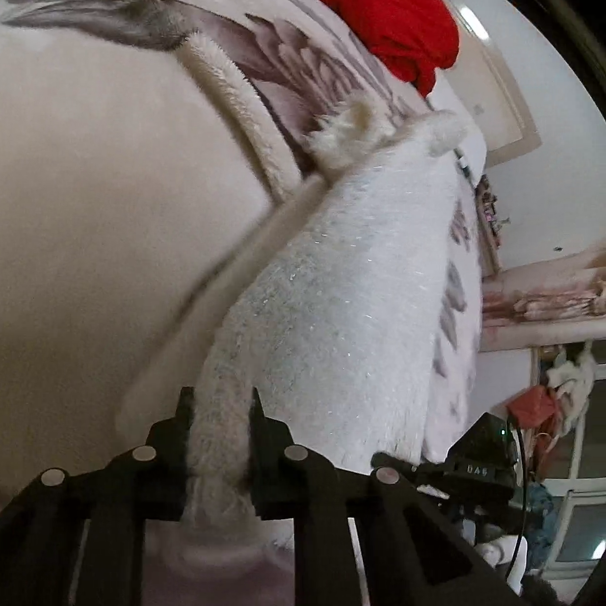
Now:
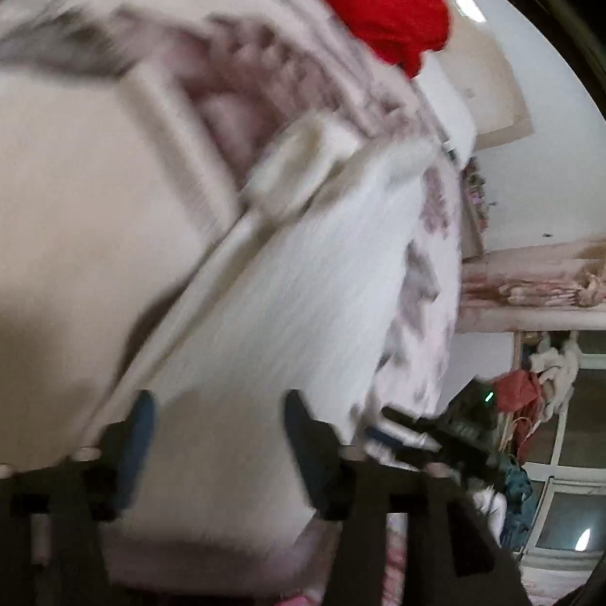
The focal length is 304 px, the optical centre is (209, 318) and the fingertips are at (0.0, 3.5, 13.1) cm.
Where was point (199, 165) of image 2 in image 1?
[260, 128]
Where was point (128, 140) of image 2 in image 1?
[186, 102]
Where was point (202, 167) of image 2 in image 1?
[263, 130]
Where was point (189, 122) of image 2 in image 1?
[246, 92]
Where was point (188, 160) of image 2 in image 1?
[249, 122]
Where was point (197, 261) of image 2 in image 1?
[261, 216]
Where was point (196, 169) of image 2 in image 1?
[258, 131]
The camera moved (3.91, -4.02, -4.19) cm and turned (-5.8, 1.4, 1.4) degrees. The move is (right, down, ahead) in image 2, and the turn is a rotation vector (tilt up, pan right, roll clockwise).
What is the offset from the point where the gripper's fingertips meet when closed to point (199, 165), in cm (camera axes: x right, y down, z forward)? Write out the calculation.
Same point in image 1: (260, 128)
Lens distortion: too large to triangulate
Estimated depth ≈ 22.9 cm
Right of the camera ≈ -0.8 cm
Down from the camera ≈ -12.7 cm
Offset = (right, down, depth) - fingertips = (-0.8, -12.7, 22.9) - (0.0, 3.5, 13.1) = (-0.8, -16.2, 9.8) cm
Between the fingers? no
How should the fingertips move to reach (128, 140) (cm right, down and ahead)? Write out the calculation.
Same point in image 1: (186, 102)
Lens distortion: too large to triangulate
Estimated depth ≈ 20.7 cm
Right of the camera ≈ -6.5 cm
Down from the camera ≈ -14.3 cm
Offset = (right, down, depth) - fingertips = (-6.5, -14.3, 20.7) - (0.0, 3.5, 13.1) = (-6.5, -17.8, 7.6) cm
Between the fingers? no
